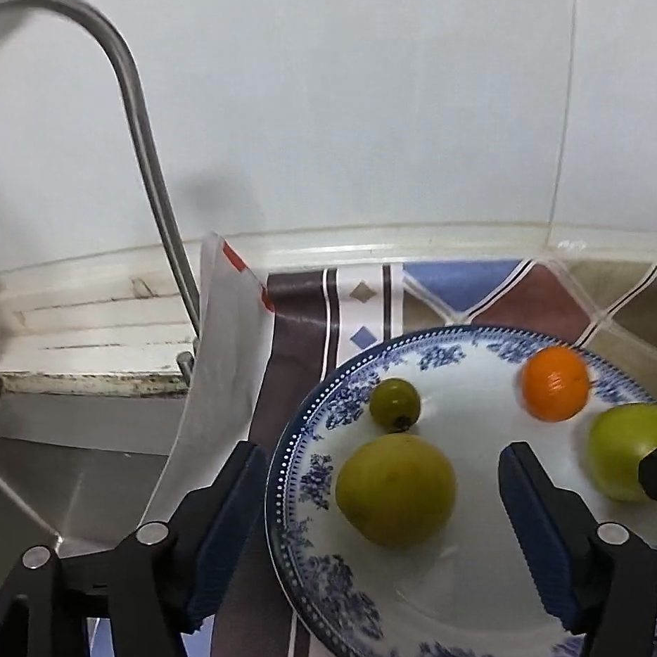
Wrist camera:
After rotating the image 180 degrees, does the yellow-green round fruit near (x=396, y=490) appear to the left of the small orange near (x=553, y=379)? no
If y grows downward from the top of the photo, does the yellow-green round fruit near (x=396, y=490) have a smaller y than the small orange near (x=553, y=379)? no
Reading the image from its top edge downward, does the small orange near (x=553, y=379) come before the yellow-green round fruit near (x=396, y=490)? yes
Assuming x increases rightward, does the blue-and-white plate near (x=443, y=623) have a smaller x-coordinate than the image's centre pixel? no
